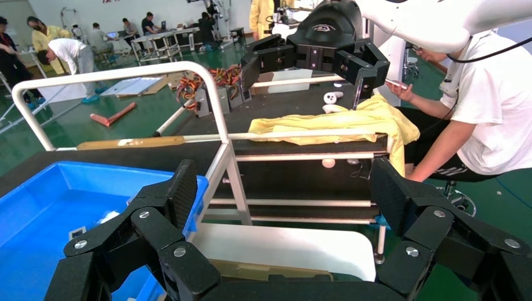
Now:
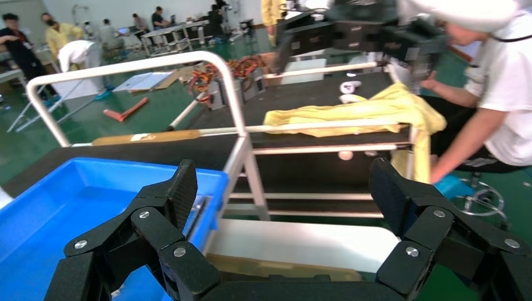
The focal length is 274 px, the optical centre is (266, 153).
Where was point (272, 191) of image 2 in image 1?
[254, 197]
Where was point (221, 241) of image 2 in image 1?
[202, 244]
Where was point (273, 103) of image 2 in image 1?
[259, 111]
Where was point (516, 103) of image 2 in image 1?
[483, 116]
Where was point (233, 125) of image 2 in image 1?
[217, 132]
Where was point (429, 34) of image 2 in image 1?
[376, 59]
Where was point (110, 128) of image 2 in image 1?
[95, 133]
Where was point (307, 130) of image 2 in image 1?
[289, 138]
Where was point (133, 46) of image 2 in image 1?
[122, 51]
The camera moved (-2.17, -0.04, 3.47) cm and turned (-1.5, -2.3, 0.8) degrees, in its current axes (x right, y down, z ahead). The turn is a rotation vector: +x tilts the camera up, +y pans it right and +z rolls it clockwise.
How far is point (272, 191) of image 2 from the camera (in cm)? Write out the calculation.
Same point in image 1: (254, 197)
Lens distortion: small
Corrected for the turn = (254, 197) rotated by (1.5, 2.3, -0.8) degrees = (266, 190)
Disparity in x = 266 - 272 = -6 px, too small to triangulate
Estimated depth ≈ 152.2 cm
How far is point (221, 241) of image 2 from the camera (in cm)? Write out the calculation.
Same point in image 1: (202, 244)
Lens distortion: small
Corrected for the turn = (202, 244) rotated by (1.5, 2.3, -0.8) degrees = (215, 236)
Disparity in x = 215 - 221 = -6 px, too small to triangulate
Estimated depth ≈ 71.3 cm
